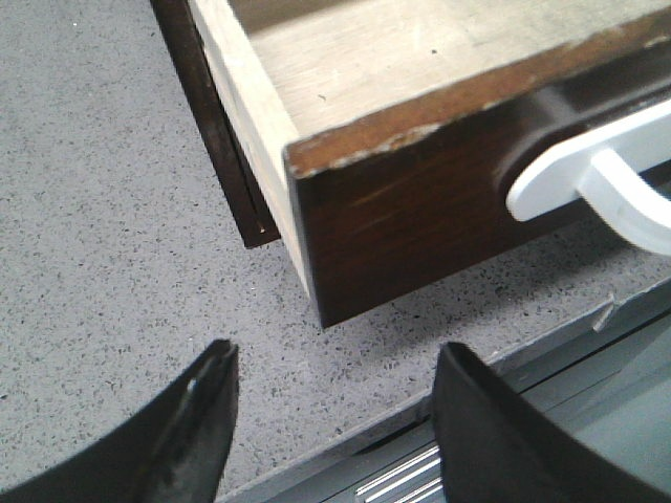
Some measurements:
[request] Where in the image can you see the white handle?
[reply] (599, 179)
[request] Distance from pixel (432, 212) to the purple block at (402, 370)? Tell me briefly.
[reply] I'd need a view that shows the purple block, and this one doesn't.
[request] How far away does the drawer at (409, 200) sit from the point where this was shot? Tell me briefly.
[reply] The drawer at (409, 200) appears at a camera distance of 4.7 in.
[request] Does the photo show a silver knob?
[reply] no
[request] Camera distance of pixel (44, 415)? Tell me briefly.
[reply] The camera is separated from pixel (44, 415) by 10.6 in.
